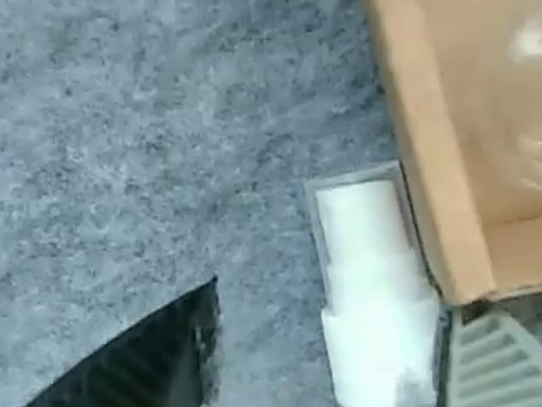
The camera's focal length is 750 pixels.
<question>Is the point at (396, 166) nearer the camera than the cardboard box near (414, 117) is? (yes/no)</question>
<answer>no</answer>
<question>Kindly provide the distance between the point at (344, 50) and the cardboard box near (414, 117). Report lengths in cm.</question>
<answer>4.5cm</answer>
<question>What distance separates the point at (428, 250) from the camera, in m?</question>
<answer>0.120m</answer>
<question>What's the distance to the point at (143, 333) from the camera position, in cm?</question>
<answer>12.1cm</answer>
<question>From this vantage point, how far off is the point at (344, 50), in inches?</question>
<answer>5.5in</answer>
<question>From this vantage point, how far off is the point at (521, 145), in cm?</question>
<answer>13.9cm</answer>
